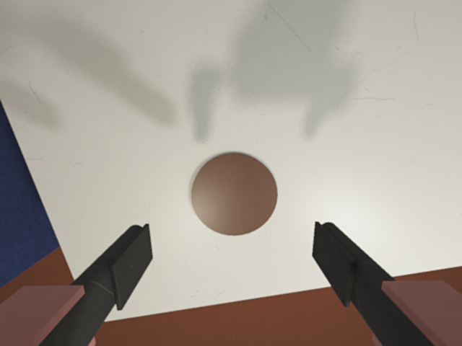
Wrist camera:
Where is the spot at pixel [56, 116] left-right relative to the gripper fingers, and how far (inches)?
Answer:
7.3 inches left
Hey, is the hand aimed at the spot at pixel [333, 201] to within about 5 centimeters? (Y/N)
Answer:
N
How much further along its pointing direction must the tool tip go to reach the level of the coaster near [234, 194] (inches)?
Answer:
roughly 4.4 inches
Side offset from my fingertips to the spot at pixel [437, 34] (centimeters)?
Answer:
20.9 centimeters right
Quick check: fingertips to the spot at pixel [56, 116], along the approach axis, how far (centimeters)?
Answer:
roughly 11.1 centimeters
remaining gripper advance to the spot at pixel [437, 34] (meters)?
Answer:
roughly 0.119 meters
